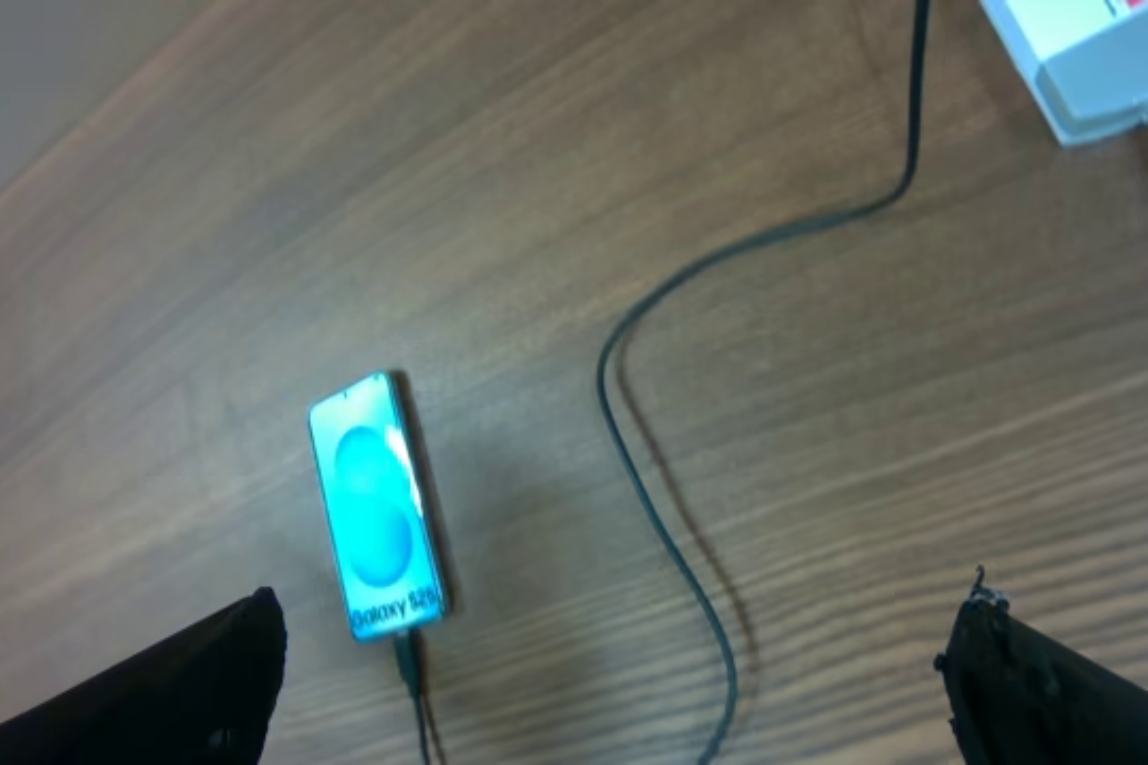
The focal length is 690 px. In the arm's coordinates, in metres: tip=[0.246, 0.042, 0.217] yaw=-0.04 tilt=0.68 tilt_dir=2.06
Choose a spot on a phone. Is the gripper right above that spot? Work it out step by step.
Phone: at (360, 432)
Spot straight below the gripper: (817, 529)
Offset right in the picture ≈ -0.258 m
Offset up in the picture ≈ 0.050 m
Picture right, in the arm's axes = (cos(yaw), sin(yaw)) = (cos(-0.04), sin(-0.04)) = (0.999, -0.040)
Picture up, in the arm's axes = (-sin(yaw), cos(yaw)) = (0.040, 0.999)
Move = offset right * picture right + offset up * picture up = -0.258 * (0.999, -0.040) + 0.050 * (0.040, 0.999) = (-0.256, 0.060) m
Target = tip + move = (0.246, 0.042) + (-0.256, 0.060) = (-0.010, 0.102) m
Distance to move = sqrt((-0.256)^2 + 0.060^2) = 0.263 m
Lined up (within 0.02 m)? 0.263 >= 0.02, so no
